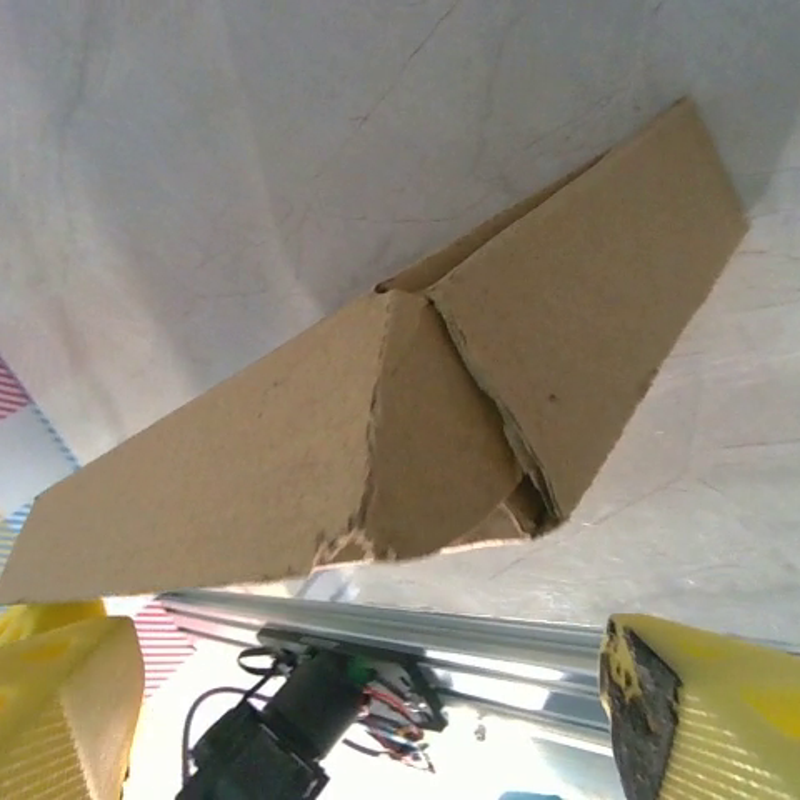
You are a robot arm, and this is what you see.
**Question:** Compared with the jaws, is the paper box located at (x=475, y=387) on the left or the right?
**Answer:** Right

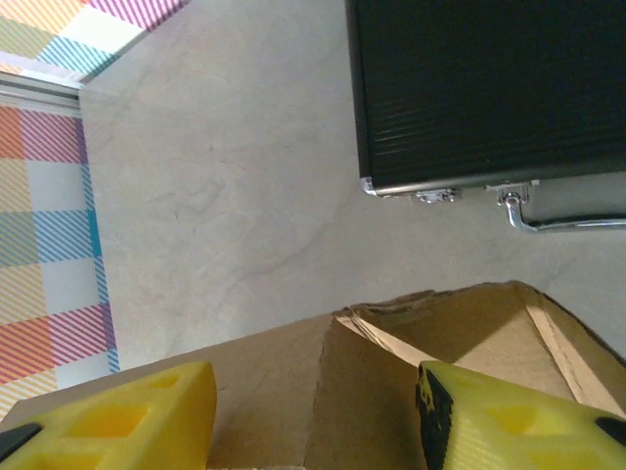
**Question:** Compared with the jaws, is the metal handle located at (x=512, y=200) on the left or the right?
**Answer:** Right

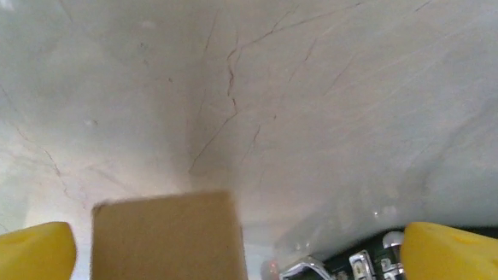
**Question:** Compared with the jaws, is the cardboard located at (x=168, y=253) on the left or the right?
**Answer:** Left

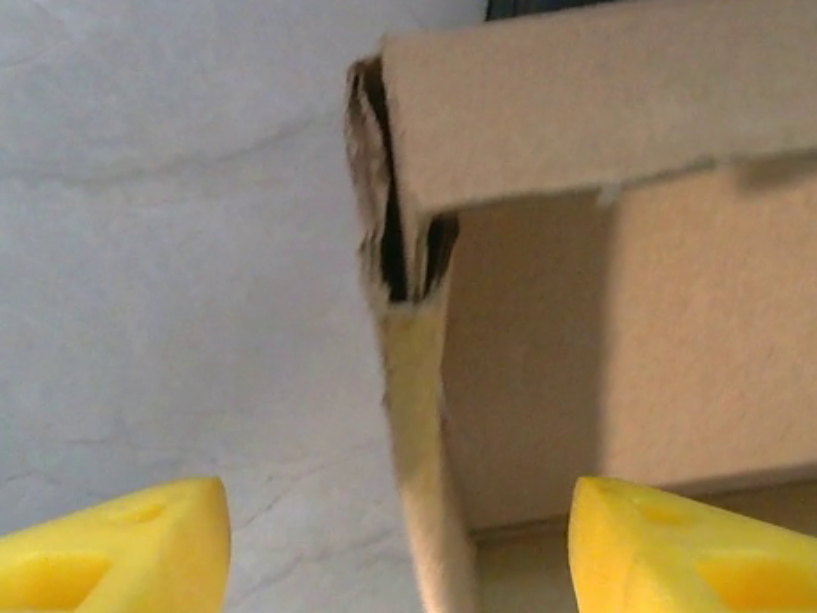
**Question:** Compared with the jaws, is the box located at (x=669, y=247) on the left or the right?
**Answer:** Right

